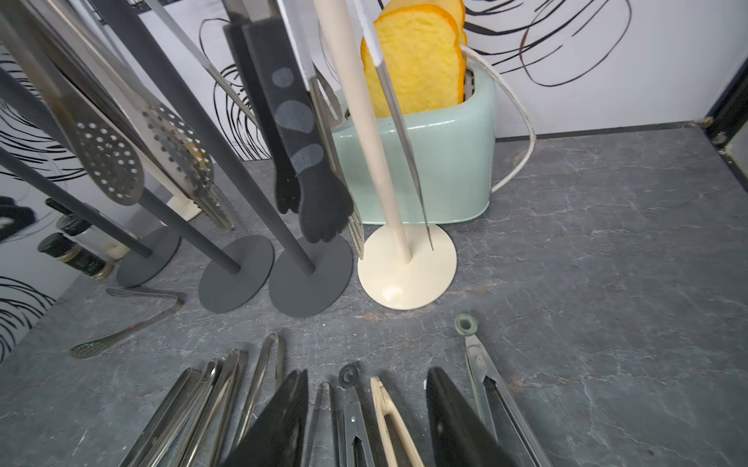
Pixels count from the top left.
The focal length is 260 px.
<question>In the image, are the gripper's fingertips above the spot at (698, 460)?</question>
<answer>Yes.</answer>
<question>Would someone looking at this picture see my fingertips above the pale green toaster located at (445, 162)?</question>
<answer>No.</answer>
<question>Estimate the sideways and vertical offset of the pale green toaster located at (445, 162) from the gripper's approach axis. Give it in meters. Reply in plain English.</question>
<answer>The alignment correction needed for the pale green toaster located at (445, 162) in gripper coordinates is 0.088 m right and 0.022 m up.</answer>
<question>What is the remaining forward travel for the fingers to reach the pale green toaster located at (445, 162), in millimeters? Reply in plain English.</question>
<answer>The forward offset of the pale green toaster located at (445, 162) from the gripper's fingertips along the gripper's pointing direction is 239 mm.</answer>
